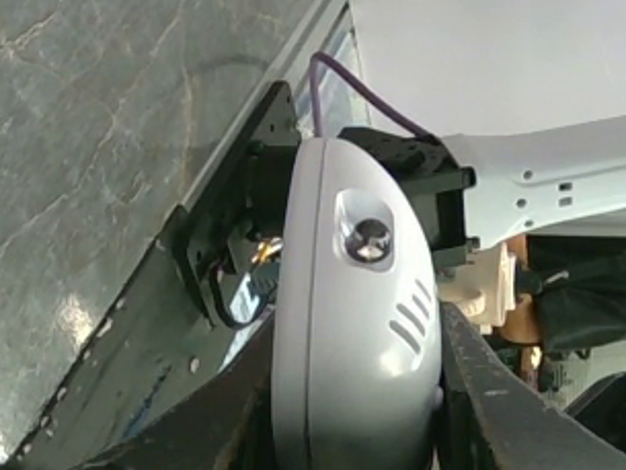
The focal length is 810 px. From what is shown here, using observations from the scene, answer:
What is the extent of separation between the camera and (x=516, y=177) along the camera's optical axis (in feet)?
1.570

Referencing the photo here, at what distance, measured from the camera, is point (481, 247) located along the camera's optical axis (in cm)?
49.4

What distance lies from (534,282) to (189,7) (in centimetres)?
123.1

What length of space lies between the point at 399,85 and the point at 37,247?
1.774 feet

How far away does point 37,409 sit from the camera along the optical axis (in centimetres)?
36.3

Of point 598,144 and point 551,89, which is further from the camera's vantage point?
point 551,89

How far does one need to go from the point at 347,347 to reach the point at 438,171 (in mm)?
384

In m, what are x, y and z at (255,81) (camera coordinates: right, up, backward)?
(-0.040, 0.111, -0.578)

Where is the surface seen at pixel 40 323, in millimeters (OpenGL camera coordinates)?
(-118, -38, -362)

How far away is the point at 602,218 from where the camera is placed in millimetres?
831

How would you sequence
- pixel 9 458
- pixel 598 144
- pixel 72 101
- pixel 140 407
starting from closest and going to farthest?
pixel 9 458 → pixel 72 101 → pixel 140 407 → pixel 598 144

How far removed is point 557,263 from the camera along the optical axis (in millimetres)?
1619

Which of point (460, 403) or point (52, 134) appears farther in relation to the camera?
point (52, 134)

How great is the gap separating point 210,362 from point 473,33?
17.14 inches

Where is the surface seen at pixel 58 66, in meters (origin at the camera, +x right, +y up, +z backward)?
(-0.113, 0.076, -0.368)

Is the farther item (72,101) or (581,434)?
(72,101)

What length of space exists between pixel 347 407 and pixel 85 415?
327 millimetres

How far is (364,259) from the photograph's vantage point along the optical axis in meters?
0.105

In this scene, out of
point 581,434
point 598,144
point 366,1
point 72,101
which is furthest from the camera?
point 366,1

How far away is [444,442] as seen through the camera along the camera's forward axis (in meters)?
0.103

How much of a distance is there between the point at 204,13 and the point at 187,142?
3.25 inches

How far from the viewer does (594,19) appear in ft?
2.387

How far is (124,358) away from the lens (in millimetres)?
424
